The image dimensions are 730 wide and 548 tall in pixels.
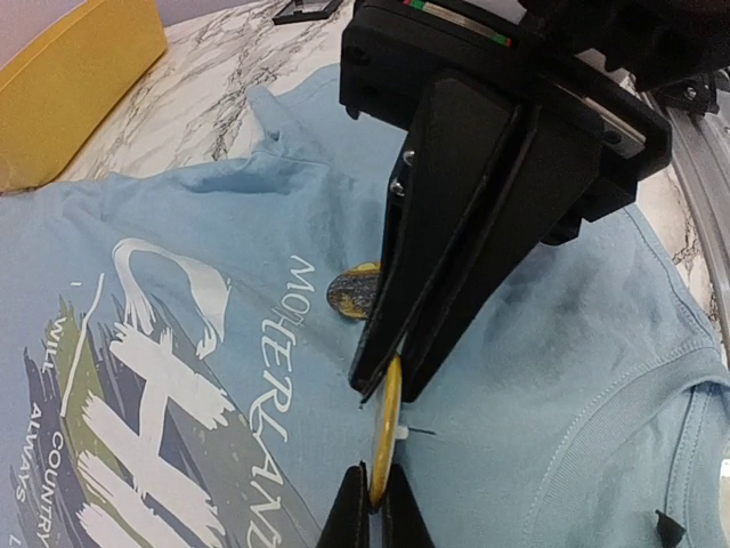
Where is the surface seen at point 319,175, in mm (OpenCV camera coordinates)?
(-31, -64, 223)

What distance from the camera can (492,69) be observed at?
0.270 feet

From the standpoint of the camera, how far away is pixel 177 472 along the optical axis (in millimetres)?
150

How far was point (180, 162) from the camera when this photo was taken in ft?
0.866

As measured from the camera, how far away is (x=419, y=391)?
0.308 feet

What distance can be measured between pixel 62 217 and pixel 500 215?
0.355m

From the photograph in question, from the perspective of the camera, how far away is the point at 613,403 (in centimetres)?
13.6

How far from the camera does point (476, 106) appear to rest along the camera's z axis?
0.265 ft

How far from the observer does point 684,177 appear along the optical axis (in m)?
0.192

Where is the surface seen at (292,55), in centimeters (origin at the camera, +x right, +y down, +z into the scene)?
(-7.7, -21.8, 32.2)

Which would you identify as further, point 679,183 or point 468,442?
point 679,183

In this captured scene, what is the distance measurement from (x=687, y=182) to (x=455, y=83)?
0.220m

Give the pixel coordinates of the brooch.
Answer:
(387, 426)

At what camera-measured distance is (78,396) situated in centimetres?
17.5

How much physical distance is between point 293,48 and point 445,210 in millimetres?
341

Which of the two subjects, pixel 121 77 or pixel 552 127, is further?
pixel 121 77

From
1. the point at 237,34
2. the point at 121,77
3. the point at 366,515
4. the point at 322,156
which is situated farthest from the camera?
the point at 237,34
